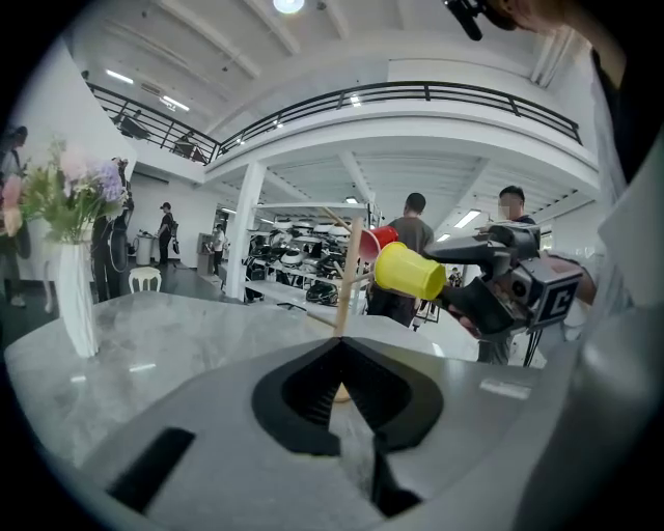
Q1. What depth would a depth sensor at the camera report for the point at [372, 163]?
Options: 2.34m | 1.42m
A1. 2.34m

Q2. Which has the larger depth value, the point at [329, 240] or the point at [400, 174]?
Options: the point at [329, 240] | the point at [400, 174]
A2. the point at [400, 174]

Q3. Find the depth of the point at [381, 244].
Options: 0.29m | 0.60m | 2.50m | 1.22m
A3. 0.29m

Q4. Please tell me the depth of the point at [208, 304] as seen from the camera.
Options: 1.01m | 1.99m | 0.26m | 0.51m
A4. 0.51m

